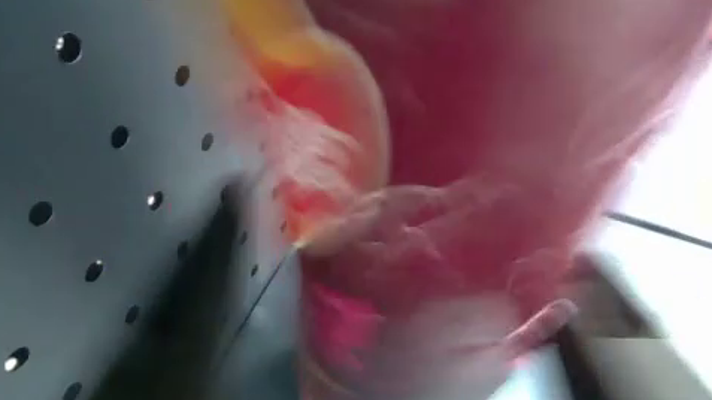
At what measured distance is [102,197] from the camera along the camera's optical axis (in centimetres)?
12.4

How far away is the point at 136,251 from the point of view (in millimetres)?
139

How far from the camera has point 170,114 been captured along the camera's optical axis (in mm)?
133

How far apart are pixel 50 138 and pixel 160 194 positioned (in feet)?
0.126

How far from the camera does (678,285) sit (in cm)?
21.2

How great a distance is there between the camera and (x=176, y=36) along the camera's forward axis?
0.405 ft

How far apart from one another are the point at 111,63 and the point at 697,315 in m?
0.228

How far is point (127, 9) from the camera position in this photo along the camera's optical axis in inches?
4.27

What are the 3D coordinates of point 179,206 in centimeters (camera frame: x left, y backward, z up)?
(5.4, -14.9, -0.2)

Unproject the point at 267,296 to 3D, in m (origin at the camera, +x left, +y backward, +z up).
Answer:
(0.038, -0.208, -0.041)

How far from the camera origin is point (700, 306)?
20.6 centimetres

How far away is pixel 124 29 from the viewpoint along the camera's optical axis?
0.110 metres

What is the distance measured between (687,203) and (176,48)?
23.7cm

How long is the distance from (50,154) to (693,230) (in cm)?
25.5

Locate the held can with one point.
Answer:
[460,209]
